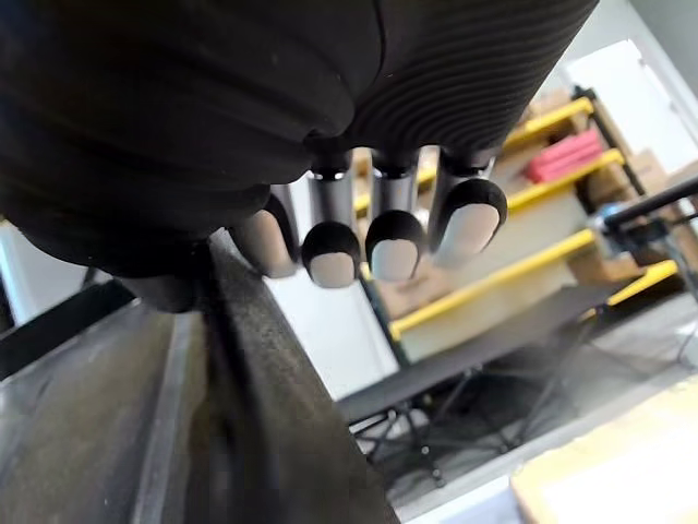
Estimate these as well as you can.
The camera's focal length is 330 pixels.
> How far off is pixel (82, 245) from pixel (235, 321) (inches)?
1.3 in.
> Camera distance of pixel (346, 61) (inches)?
2.0 in.
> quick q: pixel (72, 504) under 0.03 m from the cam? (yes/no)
No.
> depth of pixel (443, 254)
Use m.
0.111 m.
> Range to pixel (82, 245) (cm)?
6.1 cm.
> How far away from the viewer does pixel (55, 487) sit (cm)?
8.7 cm.
